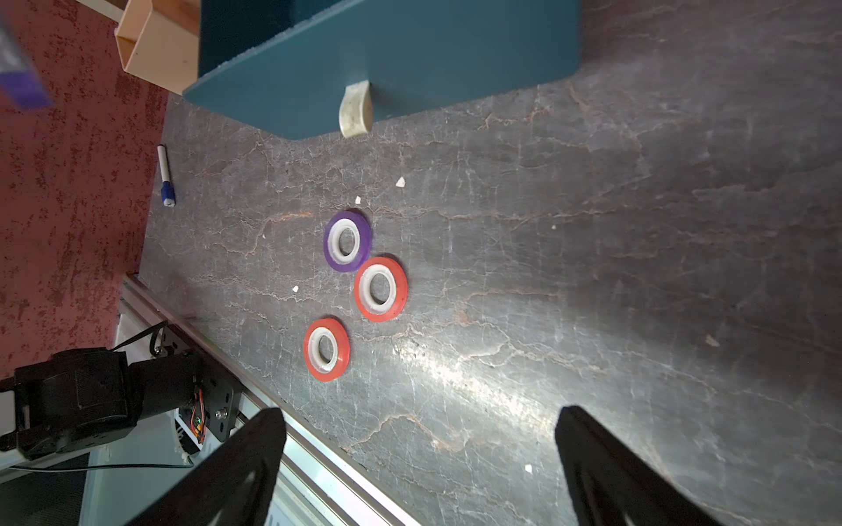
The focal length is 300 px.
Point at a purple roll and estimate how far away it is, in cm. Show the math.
Pixel: (352, 222)
Edge pixels: (347, 211), (347, 271)
Size in the image = 271 - 211 = 60 px
Physical size: about 5.2 cm
Depth = focal length * physical size / size in the image = 300 * 5.2 / 60 = 26.0 cm
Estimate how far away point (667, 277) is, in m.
0.16
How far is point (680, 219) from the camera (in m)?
0.16
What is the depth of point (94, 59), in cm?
46.9
